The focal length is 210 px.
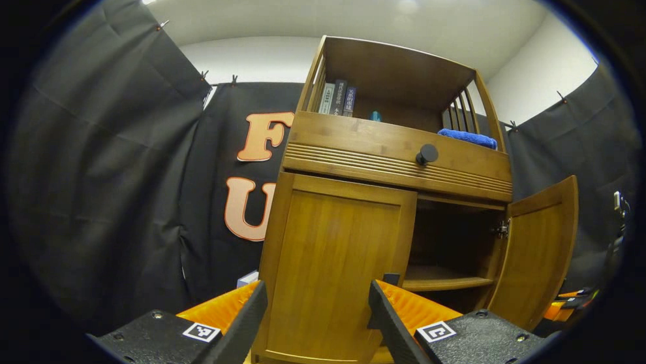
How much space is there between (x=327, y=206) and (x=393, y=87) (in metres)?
0.622

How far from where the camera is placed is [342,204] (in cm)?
34.7

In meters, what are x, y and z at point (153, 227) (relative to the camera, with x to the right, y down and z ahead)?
(-0.666, 0.203, 0.605)

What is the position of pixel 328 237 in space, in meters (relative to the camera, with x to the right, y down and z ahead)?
(0.009, 0.106, 0.340)

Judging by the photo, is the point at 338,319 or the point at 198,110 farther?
the point at 198,110

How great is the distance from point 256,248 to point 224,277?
0.257 metres

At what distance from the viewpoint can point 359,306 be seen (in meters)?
0.316

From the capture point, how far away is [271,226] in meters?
0.346

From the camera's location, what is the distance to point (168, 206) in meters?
0.686

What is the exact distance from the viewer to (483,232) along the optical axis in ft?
1.345

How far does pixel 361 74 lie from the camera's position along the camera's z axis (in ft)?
2.155

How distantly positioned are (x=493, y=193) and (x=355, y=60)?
24.11 inches

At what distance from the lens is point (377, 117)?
0.652 metres

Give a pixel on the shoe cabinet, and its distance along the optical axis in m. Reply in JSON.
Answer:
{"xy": [387, 204], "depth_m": 0.340}

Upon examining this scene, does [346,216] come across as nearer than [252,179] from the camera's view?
Yes

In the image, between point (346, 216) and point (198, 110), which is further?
point (198, 110)

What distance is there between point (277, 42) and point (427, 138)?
1790 millimetres

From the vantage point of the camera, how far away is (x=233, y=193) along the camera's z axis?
86.6 centimetres
